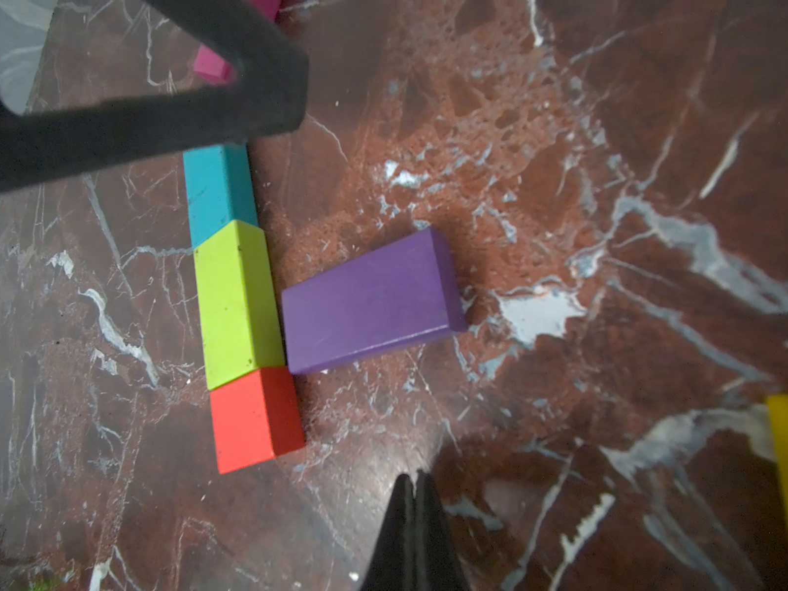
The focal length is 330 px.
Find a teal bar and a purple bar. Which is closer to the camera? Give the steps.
Teal bar: at (218, 192), depth ≈ 14.5 cm
Purple bar: at (372, 302), depth ≈ 10.2 cm
Depths: 10.2 < 14.5
Closer to the camera: purple bar
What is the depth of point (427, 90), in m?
0.119
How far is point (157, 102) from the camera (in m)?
0.065
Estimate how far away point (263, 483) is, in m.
0.133
